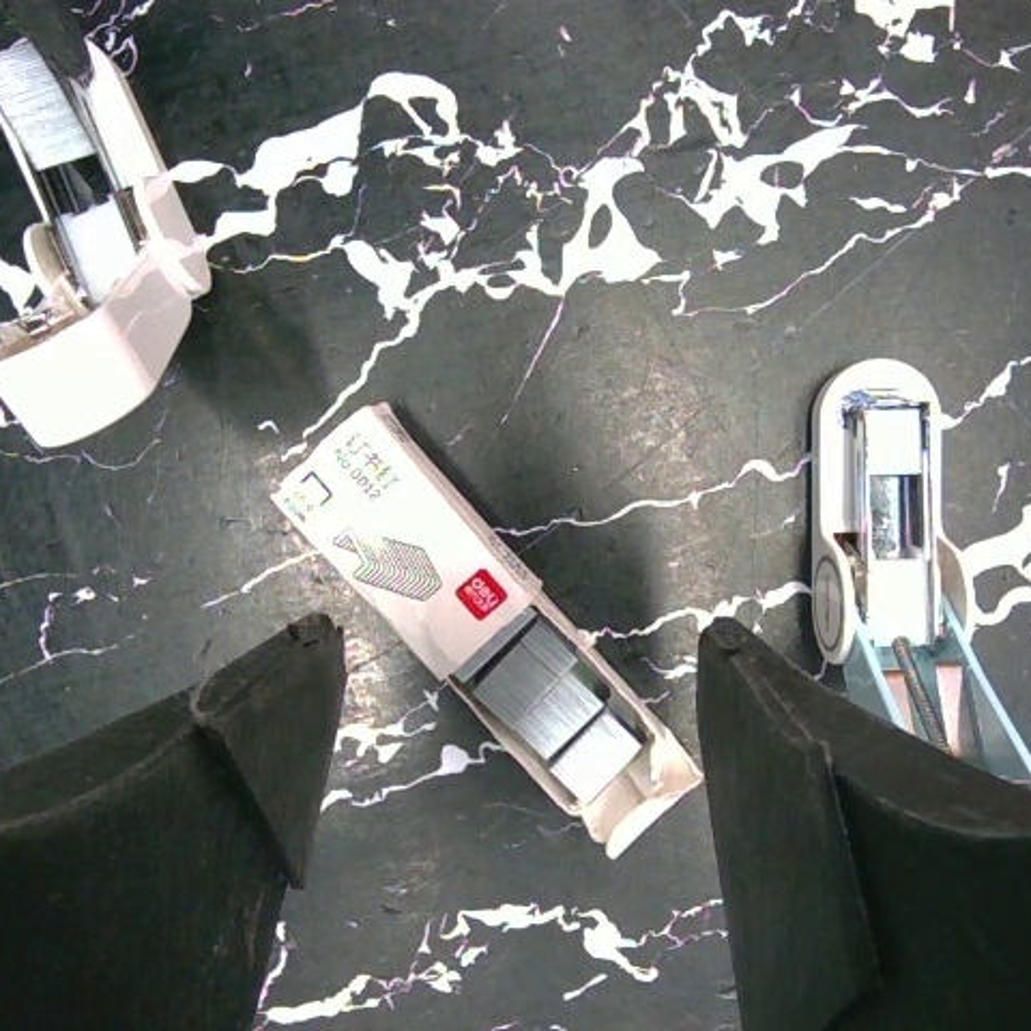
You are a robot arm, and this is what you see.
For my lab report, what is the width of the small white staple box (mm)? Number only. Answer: 29
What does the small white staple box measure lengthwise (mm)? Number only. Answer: 110
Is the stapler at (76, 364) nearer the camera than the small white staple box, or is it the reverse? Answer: stapler
